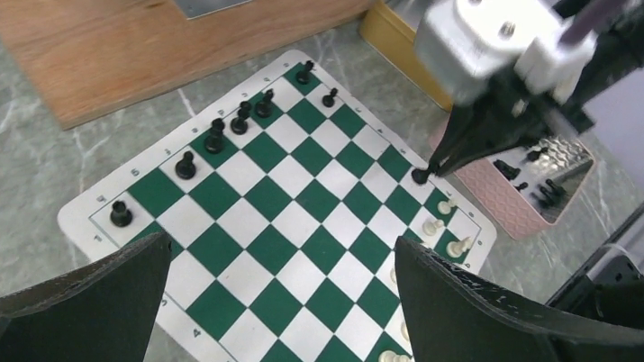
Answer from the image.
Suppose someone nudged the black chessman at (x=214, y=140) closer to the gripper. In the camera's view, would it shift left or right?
right
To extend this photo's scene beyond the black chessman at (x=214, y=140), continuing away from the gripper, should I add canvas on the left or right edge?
left
